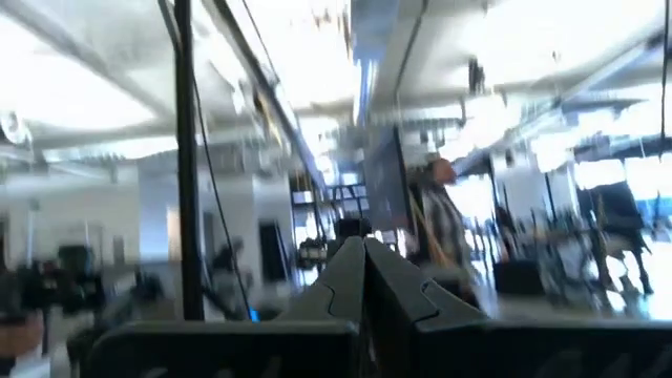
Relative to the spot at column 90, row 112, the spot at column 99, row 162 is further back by 0.7 m.
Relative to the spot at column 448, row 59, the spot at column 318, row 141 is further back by 1.1 m.
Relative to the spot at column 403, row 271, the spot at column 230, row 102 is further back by 4.2 m.
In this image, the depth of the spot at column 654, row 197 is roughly 4.2 m.
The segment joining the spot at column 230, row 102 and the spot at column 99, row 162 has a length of 2.3 m.
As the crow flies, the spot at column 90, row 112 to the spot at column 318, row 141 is 2.9 m.
